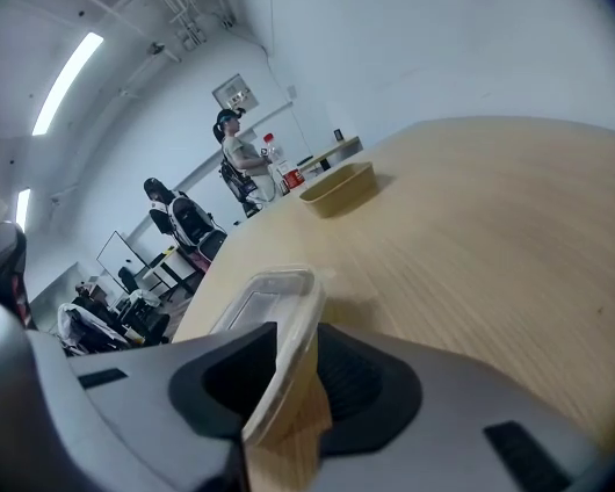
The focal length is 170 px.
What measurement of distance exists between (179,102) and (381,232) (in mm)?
3135

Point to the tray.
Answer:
[267, 301]

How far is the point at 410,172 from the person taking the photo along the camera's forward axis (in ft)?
1.08

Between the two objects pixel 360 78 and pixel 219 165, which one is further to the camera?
pixel 219 165

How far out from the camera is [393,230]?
231 millimetres

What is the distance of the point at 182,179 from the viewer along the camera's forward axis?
7.387 feet

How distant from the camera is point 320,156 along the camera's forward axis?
1424 millimetres

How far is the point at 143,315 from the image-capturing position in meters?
2.40

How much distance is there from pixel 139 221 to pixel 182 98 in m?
2.25

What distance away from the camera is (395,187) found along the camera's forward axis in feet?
1.03

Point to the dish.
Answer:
[340,188]

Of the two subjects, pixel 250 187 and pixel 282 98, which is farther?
pixel 282 98

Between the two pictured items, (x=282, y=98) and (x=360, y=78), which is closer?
(x=360, y=78)

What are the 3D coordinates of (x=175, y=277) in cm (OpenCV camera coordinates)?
(-214.5, 55.3, 241.4)

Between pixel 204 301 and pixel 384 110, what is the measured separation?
124.8 cm

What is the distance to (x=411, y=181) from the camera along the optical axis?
0.982 ft

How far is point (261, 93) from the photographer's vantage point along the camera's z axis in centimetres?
186.4

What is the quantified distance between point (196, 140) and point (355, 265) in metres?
2.91

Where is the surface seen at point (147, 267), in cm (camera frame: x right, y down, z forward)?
(-307.0, 46.2, 262.2)
